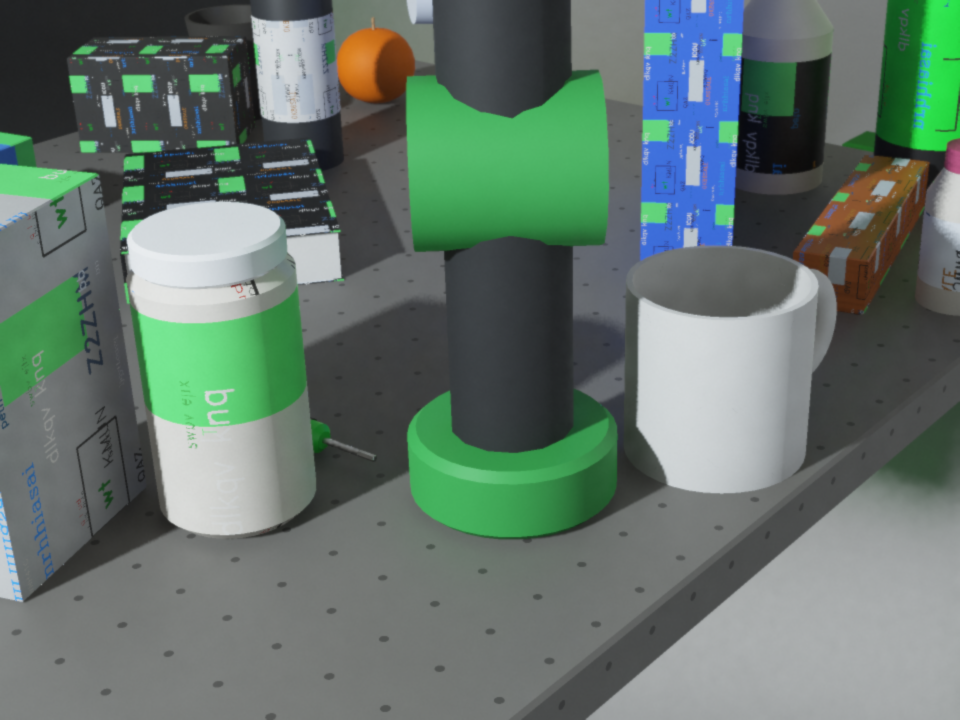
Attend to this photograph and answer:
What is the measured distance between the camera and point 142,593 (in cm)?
62.3

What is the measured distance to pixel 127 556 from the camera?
0.65 metres

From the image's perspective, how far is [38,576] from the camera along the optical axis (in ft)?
2.06

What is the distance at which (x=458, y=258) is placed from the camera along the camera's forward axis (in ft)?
2.03

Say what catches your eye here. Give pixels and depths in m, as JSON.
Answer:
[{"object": "jar", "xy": [222, 367], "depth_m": 0.615}]

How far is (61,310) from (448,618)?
208 mm

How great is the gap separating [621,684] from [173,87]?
707 mm

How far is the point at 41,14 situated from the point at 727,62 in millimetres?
705

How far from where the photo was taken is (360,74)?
1.24 metres

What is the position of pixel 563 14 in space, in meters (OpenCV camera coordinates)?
(0.033, -0.138, 0.588)

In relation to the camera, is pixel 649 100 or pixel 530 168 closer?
pixel 530 168

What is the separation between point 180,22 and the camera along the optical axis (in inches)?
54.98

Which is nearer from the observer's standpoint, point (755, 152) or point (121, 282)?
point (121, 282)

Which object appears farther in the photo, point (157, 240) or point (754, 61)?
point (754, 61)

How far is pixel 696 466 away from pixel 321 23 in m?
0.54

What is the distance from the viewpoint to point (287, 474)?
65.2 centimetres

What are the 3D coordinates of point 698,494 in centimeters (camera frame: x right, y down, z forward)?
(10.1, 6.2, 68.1)

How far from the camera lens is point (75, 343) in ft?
2.07
